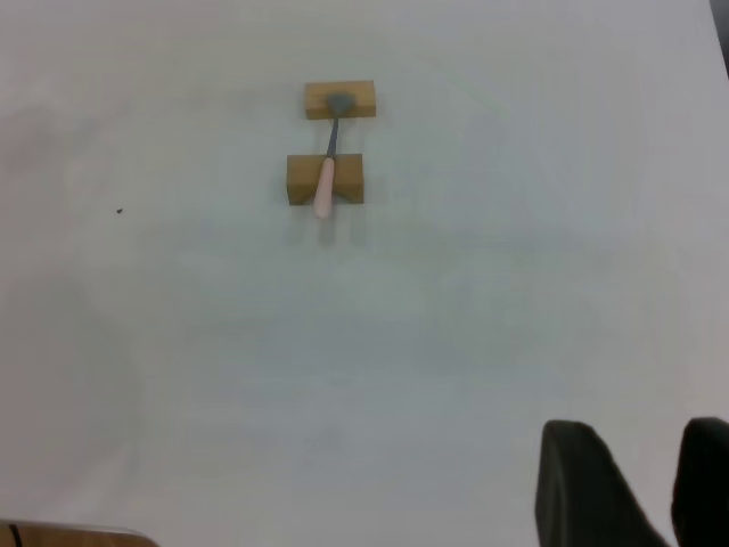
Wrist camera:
Tell me by how much the surface at [722, 178] is farther from the camera than the surface at [100, 396].
A) 171 mm B) 82 mm
Answer: B) 82 mm
